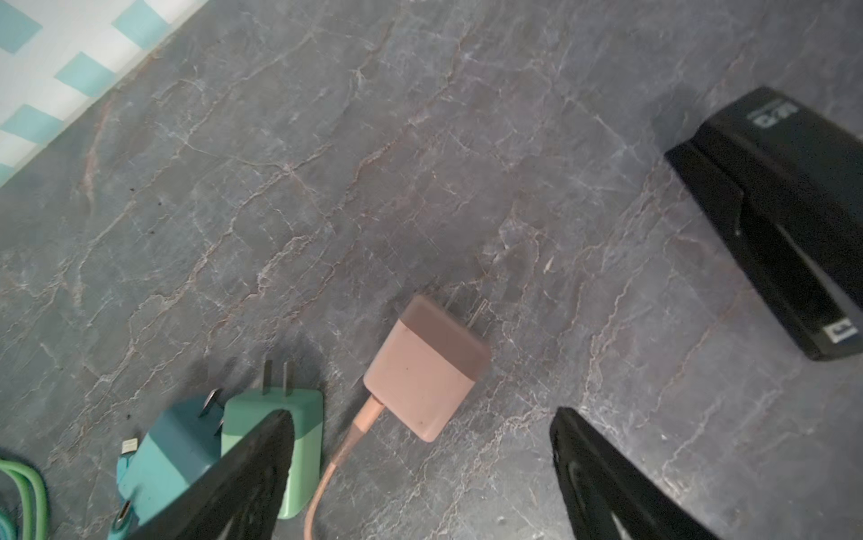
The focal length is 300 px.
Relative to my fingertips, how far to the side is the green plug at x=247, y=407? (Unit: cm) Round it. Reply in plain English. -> The off-center distance of the green plug at x=247, y=407 from the gripper centerline is 8 cm to the left.
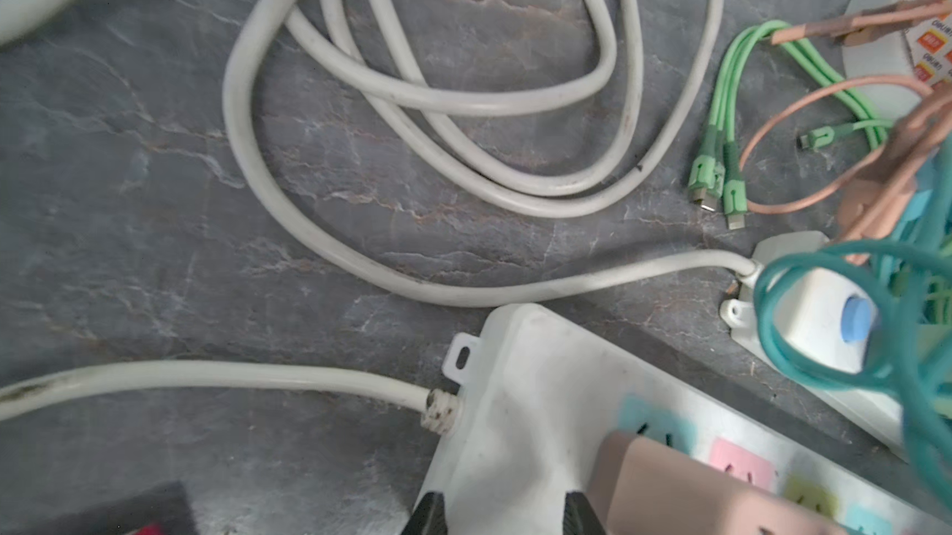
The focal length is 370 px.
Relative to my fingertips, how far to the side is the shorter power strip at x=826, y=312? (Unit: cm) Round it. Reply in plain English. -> The off-center distance of the shorter power strip at x=826, y=312 from the gripper centerline is 14 cm to the right.
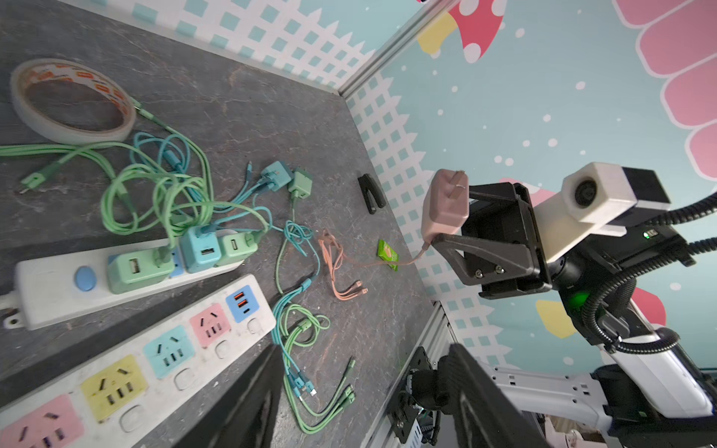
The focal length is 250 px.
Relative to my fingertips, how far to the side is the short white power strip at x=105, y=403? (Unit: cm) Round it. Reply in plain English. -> The off-center distance of the short white power strip at x=105, y=403 from the gripper centerline is 21 cm to the left.
